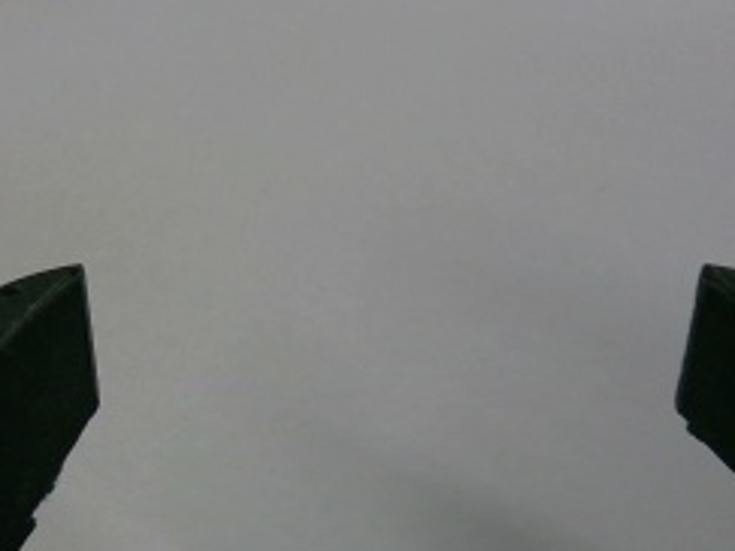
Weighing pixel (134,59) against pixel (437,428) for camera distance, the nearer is pixel (437,428).
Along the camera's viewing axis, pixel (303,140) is 24 cm out.
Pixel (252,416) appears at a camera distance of 16 cm.
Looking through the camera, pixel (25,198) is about 23 cm away.
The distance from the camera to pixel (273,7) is 32 cm.
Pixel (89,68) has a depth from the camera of 29 cm.
